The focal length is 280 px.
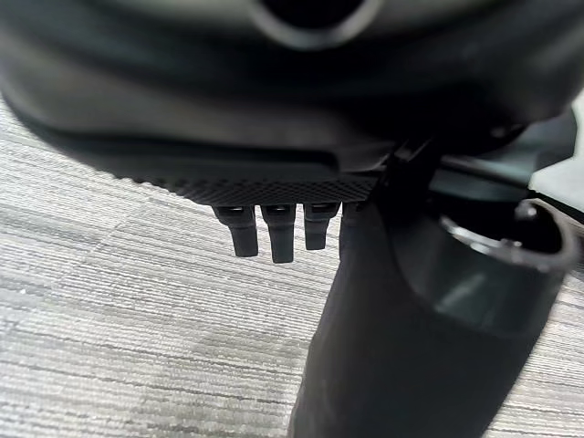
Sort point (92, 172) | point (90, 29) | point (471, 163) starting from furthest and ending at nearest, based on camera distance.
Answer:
point (92, 172)
point (471, 163)
point (90, 29)

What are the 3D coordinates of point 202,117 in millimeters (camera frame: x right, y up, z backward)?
(-19, 20, -50)

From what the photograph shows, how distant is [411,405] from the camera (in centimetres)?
6.3

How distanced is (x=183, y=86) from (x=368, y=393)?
7.5 cm

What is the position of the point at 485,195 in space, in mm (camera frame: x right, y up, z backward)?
(39, 7, -60)

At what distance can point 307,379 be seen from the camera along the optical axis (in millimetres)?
90

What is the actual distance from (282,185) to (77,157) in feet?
0.145

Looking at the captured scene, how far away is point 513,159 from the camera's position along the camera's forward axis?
0.188 feet

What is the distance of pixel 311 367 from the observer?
0.285 ft

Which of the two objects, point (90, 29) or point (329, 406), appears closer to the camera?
point (90, 29)

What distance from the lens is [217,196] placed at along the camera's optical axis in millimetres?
81

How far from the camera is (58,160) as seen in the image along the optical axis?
10.94 inches

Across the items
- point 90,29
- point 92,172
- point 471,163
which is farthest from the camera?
point 92,172

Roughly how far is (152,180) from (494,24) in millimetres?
72

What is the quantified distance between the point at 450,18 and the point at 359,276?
5.0 centimetres

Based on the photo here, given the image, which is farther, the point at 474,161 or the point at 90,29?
the point at 474,161

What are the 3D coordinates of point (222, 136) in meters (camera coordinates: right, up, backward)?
(-0.016, 0.018, -0.053)

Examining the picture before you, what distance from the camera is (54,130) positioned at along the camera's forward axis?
0.051 metres

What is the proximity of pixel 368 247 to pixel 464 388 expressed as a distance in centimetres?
3.5

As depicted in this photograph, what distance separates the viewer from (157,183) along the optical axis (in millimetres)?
69

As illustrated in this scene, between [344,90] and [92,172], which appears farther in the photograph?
[92,172]

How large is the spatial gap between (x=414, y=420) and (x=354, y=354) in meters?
0.019

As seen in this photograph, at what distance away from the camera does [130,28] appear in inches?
1.49
